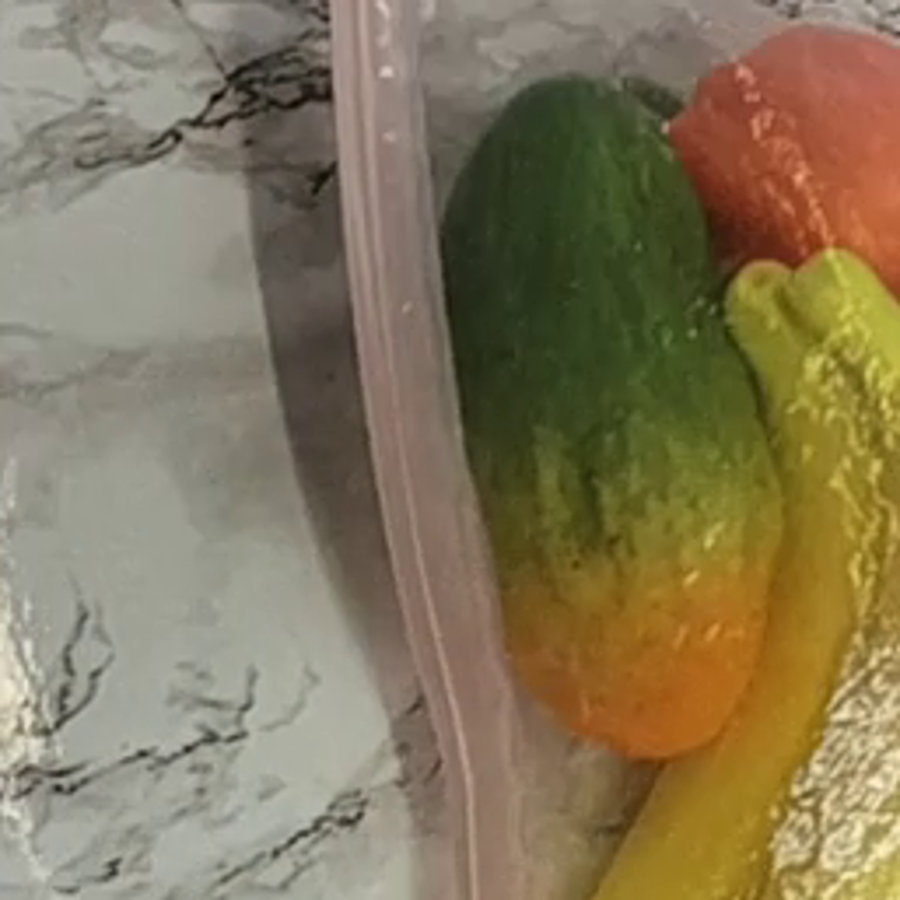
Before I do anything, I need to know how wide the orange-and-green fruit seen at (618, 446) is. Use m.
0.048m

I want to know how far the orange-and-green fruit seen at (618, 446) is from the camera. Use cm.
18.3cm

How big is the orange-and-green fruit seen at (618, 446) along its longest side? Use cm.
11.6cm

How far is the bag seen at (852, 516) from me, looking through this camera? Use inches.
7.6in

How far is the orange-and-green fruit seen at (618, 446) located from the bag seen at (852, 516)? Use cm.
4.2cm

